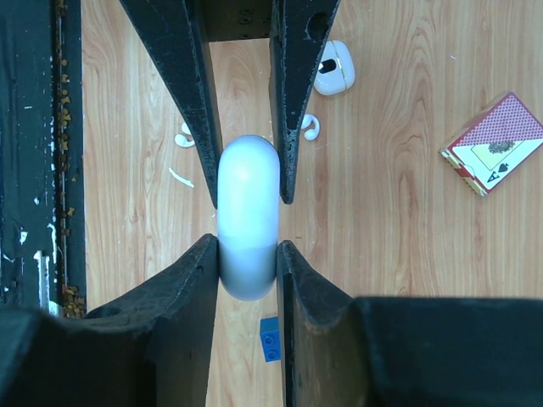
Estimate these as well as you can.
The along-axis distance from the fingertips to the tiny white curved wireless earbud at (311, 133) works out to twenty-three centimetres.
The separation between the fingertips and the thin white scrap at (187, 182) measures twenty-seven centimetres.
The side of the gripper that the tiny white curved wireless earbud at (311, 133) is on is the right.
